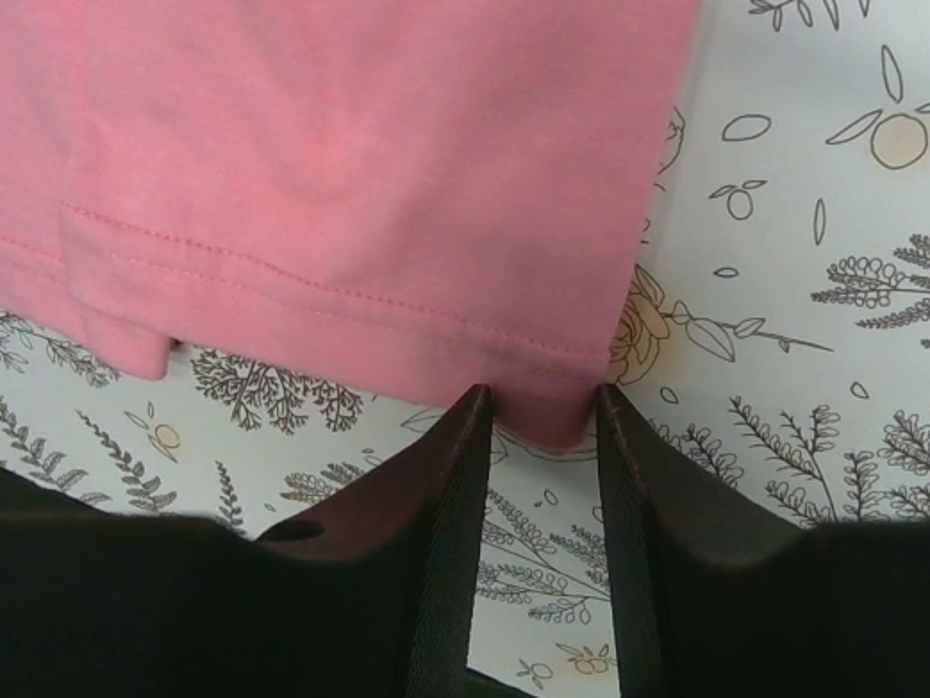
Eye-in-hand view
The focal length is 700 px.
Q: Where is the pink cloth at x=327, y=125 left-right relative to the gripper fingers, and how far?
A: 1.7 inches to the left.
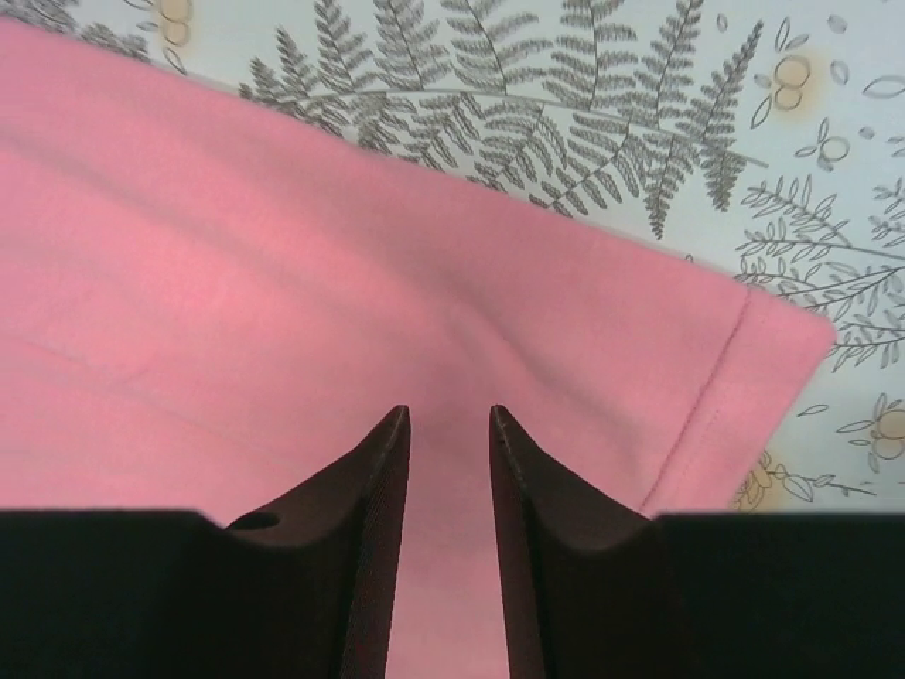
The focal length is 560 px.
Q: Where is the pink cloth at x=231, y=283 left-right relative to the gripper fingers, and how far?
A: 2.9 inches to the left.
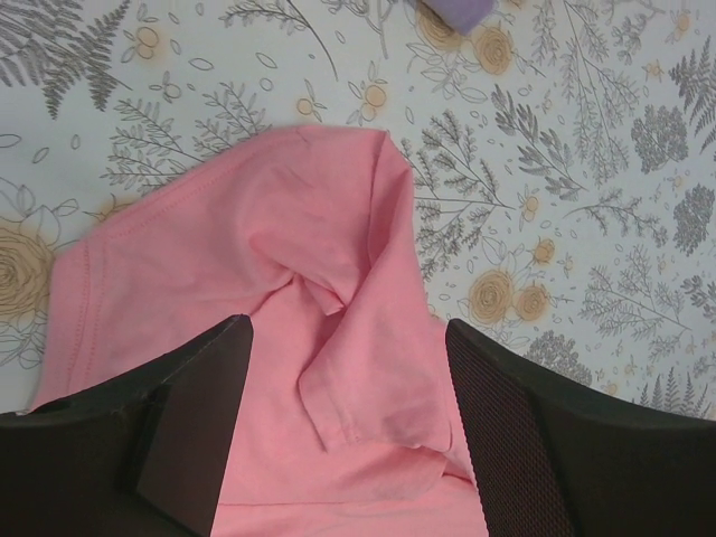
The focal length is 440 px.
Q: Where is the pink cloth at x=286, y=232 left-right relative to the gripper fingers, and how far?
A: 1.2 inches to the left.
